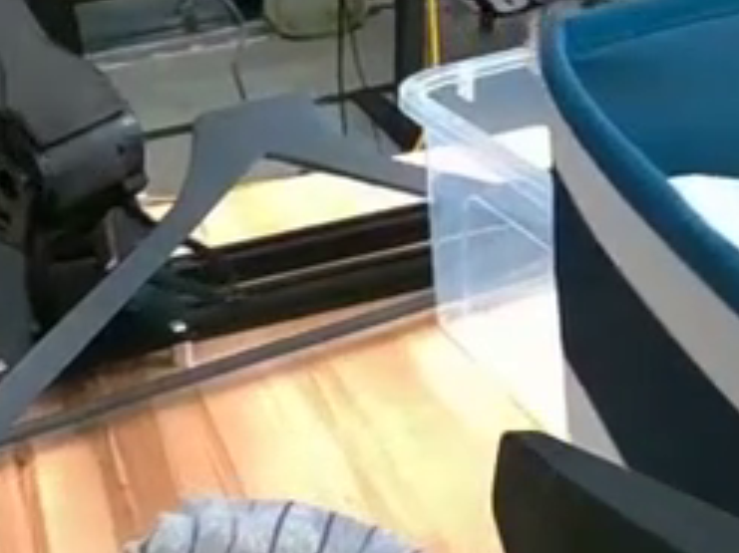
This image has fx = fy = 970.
### Compute the depth of the spot at (369, 446) in camera coordinates. Use mm. Reply in plain English.
503 millimetres from the camera.

### How far back from the lens is the spot at (279, 312) (mm)? Reply in plain English.
It's 593 millimetres away.

### Where along the depth axis is the spot at (489, 180), counting from the camera (mm)? Reply in plain English.
Depth: 486 millimetres.

### Camera distance of the spot at (309, 440) (mm)? Reply in plain English.
Close to 506 millimetres.

### What's the z-distance of the spot at (181, 479) from the camera (mm)? Reply in plain English.
The spot at (181, 479) sits about 477 millimetres away.

### What is the distance between the camera and the spot at (686, 521) (mm)? Reply in plain English.
Roughly 88 millimetres from the viewpoint.

### distance camera the spot at (264, 61)
Use mm. Reply in plain English.
Maybe 3338 millimetres.

### Find the distance between the spot at (279, 312) and the spot at (369, 446). Use mm. Reply in plain English.
Around 124 millimetres.

